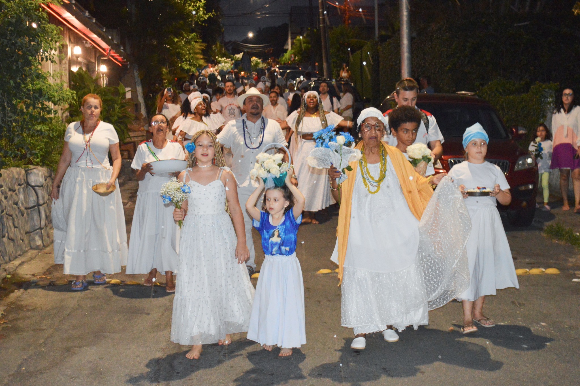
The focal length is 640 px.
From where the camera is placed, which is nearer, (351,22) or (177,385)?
(177,385)

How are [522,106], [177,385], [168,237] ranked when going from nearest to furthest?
[177,385] < [168,237] < [522,106]

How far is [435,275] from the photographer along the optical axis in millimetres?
5770

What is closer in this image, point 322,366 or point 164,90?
point 322,366

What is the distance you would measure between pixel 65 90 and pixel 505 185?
21.2 ft

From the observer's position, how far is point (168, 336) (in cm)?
611

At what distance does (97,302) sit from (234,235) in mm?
2298

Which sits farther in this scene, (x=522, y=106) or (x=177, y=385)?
(x=522, y=106)

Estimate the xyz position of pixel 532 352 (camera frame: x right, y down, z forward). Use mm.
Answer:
(2099, 1379, 5508)

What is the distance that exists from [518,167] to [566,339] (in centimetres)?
540

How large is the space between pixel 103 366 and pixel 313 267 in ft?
12.4

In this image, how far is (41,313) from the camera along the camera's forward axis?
686cm

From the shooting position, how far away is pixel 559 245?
970 centimetres

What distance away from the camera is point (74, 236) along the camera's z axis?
25.6ft

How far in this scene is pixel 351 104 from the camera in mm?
19188

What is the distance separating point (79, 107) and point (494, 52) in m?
11.1

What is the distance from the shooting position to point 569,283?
25.0 ft

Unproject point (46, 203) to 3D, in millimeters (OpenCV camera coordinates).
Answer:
(-3866, 160, 10133)

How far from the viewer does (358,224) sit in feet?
18.9

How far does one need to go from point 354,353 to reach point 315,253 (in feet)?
12.8

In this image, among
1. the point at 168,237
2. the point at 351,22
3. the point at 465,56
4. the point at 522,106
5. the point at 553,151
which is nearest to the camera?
the point at 168,237

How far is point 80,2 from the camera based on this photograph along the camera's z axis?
23188 millimetres

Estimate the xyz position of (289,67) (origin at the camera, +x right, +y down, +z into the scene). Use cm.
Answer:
(-8, -963, 4906)
